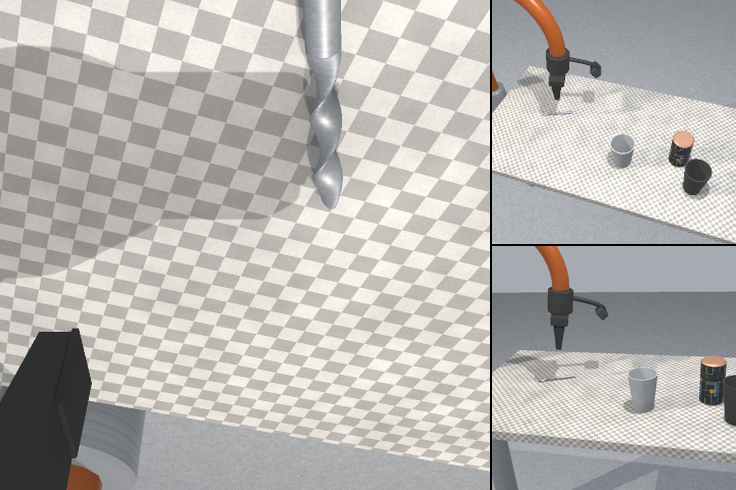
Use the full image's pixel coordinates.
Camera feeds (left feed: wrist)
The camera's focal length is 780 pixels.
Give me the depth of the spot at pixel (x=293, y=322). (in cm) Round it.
Roughly 36 cm
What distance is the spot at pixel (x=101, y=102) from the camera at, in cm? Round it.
Roughly 26 cm
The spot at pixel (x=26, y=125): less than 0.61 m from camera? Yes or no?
Yes
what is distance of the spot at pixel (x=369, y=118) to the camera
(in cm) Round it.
Roughly 26 cm
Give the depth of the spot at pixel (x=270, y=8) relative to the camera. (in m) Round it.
Roughly 0.23 m
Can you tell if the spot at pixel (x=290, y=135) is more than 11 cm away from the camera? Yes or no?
Yes
